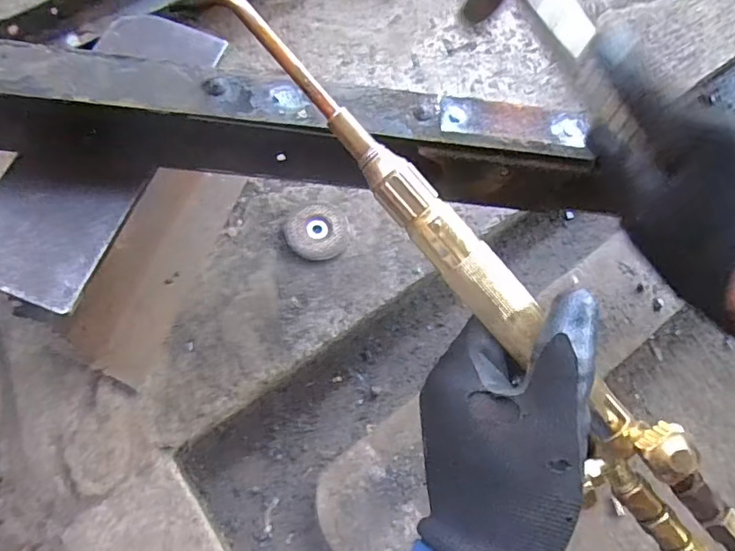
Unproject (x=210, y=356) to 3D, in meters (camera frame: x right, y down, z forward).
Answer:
(-0.206, 0.106, 0.674)

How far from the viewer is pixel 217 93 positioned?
0.413m

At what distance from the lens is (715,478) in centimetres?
79.3

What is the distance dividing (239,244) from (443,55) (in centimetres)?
47.1

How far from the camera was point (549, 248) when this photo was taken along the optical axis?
0.902m

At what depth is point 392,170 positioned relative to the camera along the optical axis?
10.40 inches

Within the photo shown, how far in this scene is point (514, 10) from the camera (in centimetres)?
94.3

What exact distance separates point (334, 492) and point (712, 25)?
3.270ft

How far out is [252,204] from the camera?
0.760m

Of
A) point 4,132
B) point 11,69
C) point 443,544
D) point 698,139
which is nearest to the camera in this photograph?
point 443,544

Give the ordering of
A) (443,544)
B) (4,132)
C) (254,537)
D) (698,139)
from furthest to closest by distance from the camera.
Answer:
1. (254,537)
2. (4,132)
3. (698,139)
4. (443,544)

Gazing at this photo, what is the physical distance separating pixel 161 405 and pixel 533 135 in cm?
53.4

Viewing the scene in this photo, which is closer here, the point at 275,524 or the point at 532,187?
the point at 532,187

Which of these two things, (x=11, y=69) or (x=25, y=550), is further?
(x=25, y=550)

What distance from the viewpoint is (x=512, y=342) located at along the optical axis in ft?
0.898

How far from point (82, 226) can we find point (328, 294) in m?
0.342

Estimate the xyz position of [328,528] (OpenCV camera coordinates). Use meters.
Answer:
(-0.045, 0.289, 0.594)

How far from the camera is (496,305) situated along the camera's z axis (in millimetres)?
269

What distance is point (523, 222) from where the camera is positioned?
2.985 feet

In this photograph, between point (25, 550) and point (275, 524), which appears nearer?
point (25, 550)

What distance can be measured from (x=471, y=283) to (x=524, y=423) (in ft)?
0.236

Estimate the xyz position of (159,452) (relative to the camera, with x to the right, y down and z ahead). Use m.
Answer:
(-0.258, 0.220, 0.633)

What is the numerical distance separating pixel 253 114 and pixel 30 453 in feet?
1.706
